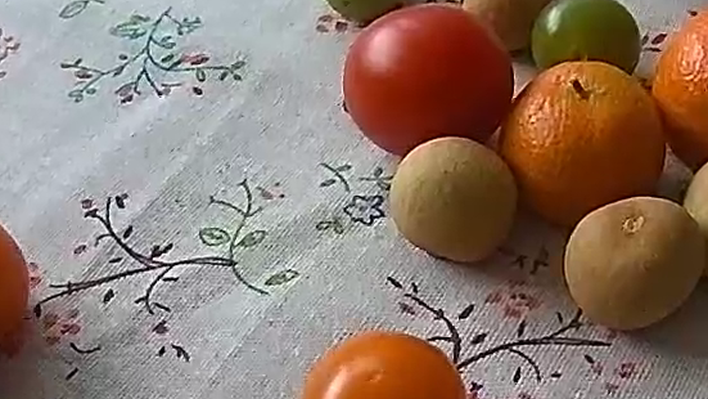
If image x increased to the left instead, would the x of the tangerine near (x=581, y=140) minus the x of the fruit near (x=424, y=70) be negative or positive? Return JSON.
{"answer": "negative"}
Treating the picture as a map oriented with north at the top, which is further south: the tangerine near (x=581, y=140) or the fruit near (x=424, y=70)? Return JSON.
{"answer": "the tangerine"}
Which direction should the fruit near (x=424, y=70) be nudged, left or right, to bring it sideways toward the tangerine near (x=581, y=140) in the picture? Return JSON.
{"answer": "right"}
